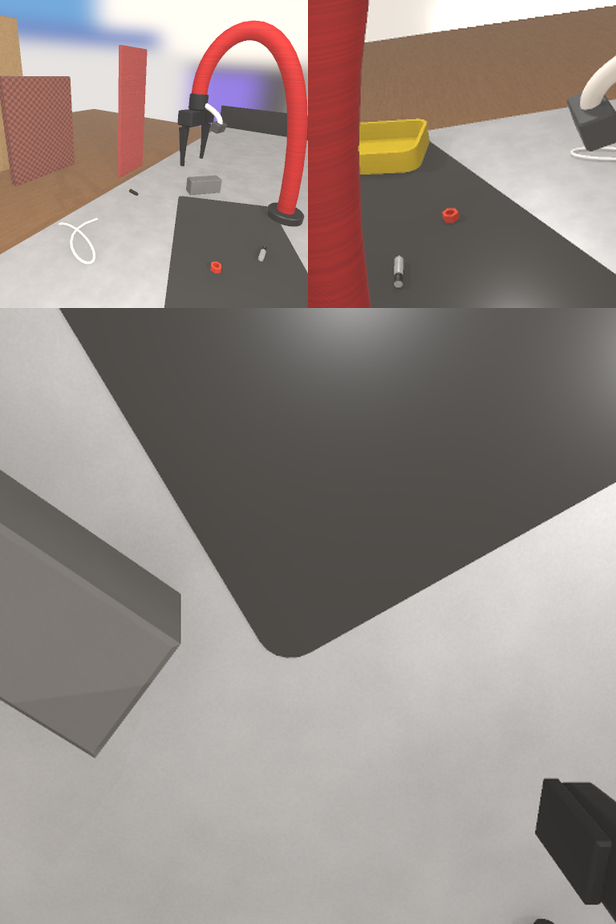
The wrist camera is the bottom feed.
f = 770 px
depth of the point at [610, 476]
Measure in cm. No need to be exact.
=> That's 23cm.
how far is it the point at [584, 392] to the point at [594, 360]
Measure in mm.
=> ~8mm
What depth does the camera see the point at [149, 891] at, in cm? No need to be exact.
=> It's about 24cm away.
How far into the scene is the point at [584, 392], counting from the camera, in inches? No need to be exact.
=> The camera is 9in from the point at [584, 392].
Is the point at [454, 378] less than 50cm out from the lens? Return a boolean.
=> true
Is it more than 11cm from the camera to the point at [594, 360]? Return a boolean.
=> true
